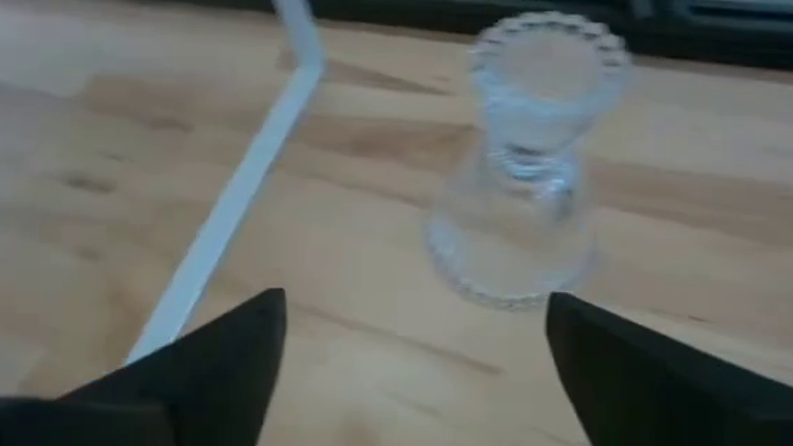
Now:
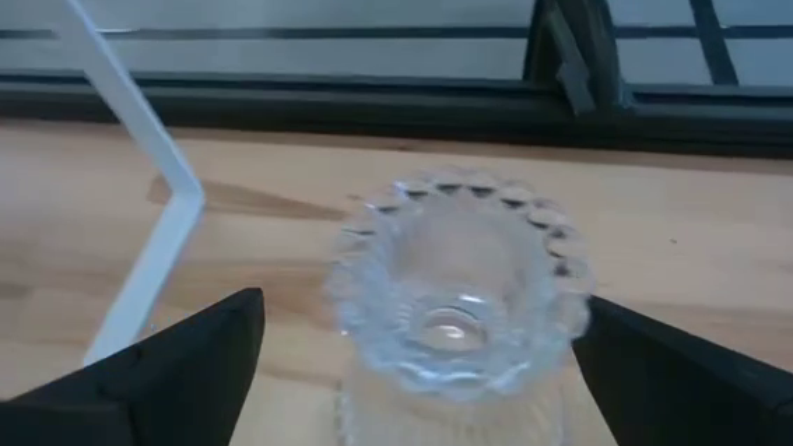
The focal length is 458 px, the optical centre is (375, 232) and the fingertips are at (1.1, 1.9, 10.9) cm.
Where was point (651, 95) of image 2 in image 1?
[702, 9]
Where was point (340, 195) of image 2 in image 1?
[432, 75]
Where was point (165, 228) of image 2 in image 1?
[293, 88]
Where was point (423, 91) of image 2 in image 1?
out of view
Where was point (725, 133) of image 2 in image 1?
[760, 45]
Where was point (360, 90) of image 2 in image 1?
out of view
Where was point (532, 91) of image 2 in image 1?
out of view
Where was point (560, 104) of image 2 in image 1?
[622, 11]
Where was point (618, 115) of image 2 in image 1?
[673, 23]
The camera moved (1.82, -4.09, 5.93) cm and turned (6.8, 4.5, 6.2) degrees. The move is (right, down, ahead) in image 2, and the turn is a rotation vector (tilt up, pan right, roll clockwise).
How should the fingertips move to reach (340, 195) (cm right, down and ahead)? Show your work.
Same point in image 1: (432, 75)
Lens distortion: small
Without the rotation = (432, 75) rotated by (-6.8, -4.5, -6.2) degrees = (381, 131)
Disparity in y = 131 - 195 = -64 px
Pixels from centre = 131 - 232 = -101 px
Depth = (focal length * move down - pixels from centre * move ahead) / disparity = (458 * (-4.09) - (-101) * 5.93) / (-64) = (-1873.22 - (-598.93)) / (-64) = -1274.29 / (-64) = 19.9 cm
Right of the camera = (x - centre x) * depth / focal length = (340 - 375) * 19.9 / 458 = -1.5 cm
Down from the camera = (y - centre y) * depth / focal length = (195 - 232) * 19.9 / 458 = -1.6 cm
Offset = (right, down, depth) - fingertips = (-1.5, -1.6, 19.9) - (1.1, 1.9, 10.9) = (-2.6, -3.5, 9.0) cm
Between the fingers? no
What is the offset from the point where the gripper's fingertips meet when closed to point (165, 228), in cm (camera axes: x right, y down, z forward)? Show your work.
Same point in image 1: (293, 88)
Lens distortion: small
Without the rotation = (293, 88) rotated by (-6.8, -4.5, -6.2) degrees = (246, 155)
Disparity in x = 246 - 165 = 81 px
Pixels from centre = 246 - 375 = -129 px
Depth = (focal length * move right - pixels from centre * move ahead) / disparity = (458 * 1.82 - (-129) * 5.93) / 81 = (833.56 - (-764.97)) / 81 = 1598.53 / 81 = 19.7 cm
Right of the camera = (x - centre x) * depth / focal length = (165 - 375) * 19.7 / 458 = -9.0 cm
Down from the camera = (y - centre y) * depth / focal length = (228 - 232) * 19.7 / 458 = -0.2 cm
Offset = (right, down, depth) - fingertips = (-9.0, -0.2, 19.7) - (1.1, 1.9, 10.9) = (-10.1, -2.1, 8.8) cm
Between the fingers? no
